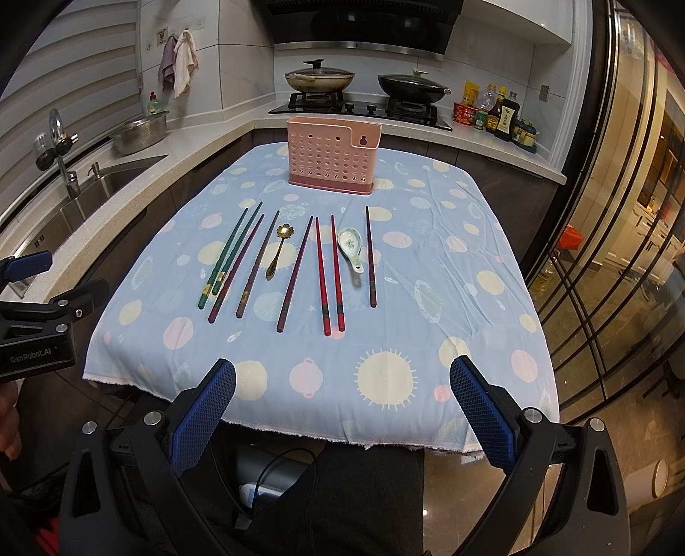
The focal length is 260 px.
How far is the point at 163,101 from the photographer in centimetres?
74.2

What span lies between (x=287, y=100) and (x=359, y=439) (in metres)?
1.56

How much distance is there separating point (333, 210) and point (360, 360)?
298mm

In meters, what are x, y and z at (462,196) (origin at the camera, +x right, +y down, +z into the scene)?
(0.287, -0.222, 0.576)

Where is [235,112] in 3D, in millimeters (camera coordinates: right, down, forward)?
(-467, -748, 885)

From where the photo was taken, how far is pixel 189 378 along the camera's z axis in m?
0.25

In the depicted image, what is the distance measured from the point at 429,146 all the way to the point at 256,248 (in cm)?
78.9

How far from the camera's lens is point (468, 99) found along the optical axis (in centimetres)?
104.6

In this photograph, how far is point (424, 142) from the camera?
84.2 centimetres

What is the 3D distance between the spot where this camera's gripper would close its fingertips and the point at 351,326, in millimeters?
182

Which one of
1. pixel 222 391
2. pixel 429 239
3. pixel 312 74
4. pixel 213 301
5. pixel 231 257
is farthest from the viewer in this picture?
pixel 312 74

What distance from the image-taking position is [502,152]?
2.569 ft

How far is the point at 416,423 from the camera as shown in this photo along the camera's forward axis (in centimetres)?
24.3

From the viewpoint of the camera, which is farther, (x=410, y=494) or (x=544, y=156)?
(x=544, y=156)

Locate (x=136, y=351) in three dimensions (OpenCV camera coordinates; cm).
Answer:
(-27.1, 8.3, 26.0)

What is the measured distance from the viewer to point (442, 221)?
48.4cm

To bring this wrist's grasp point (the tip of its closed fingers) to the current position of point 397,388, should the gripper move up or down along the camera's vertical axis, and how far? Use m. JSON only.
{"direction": "down", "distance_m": 0.070}

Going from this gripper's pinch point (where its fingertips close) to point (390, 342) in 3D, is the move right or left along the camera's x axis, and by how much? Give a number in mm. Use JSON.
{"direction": "right", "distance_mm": 52}

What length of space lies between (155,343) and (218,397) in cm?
25.7

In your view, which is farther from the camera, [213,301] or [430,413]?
[213,301]

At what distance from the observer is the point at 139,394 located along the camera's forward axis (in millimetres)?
297

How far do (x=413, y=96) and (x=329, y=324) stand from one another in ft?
3.53

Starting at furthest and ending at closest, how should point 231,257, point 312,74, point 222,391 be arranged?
point 312,74 → point 231,257 → point 222,391

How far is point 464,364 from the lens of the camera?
0.335 ft

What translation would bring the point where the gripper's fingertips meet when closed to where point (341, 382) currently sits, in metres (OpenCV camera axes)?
(-0.004, 0.062, 0.132)

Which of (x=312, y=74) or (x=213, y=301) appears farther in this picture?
(x=312, y=74)

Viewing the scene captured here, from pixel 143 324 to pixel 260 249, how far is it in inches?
8.34
